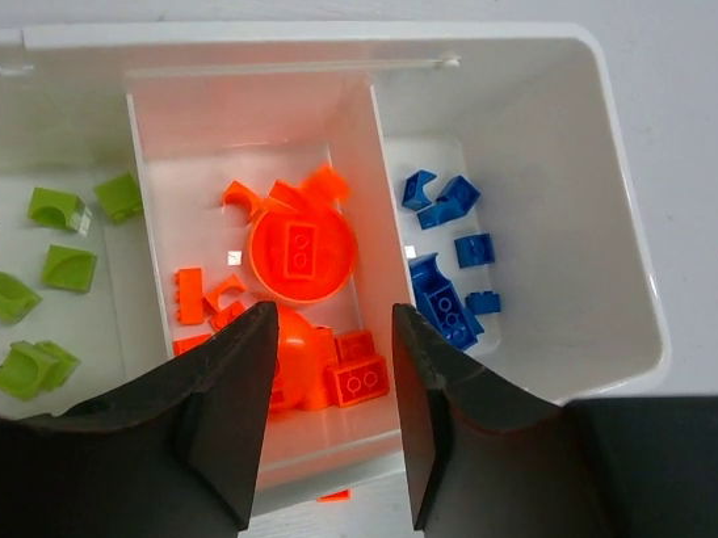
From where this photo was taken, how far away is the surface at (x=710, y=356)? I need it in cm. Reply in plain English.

Around 32.4 centimetres.

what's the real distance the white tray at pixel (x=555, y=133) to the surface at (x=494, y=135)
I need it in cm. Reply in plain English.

About 3.9 centimetres.

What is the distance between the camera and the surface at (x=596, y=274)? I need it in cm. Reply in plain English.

21.2 centimetres from the camera.

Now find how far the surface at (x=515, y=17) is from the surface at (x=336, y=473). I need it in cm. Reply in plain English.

I get 28.1 centimetres.

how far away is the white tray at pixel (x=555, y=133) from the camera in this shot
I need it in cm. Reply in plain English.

21.9 centimetres, roughly.

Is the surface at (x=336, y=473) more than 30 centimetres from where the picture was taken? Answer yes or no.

No.

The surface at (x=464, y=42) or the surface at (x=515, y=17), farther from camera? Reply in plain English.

The surface at (x=515, y=17) is farther.

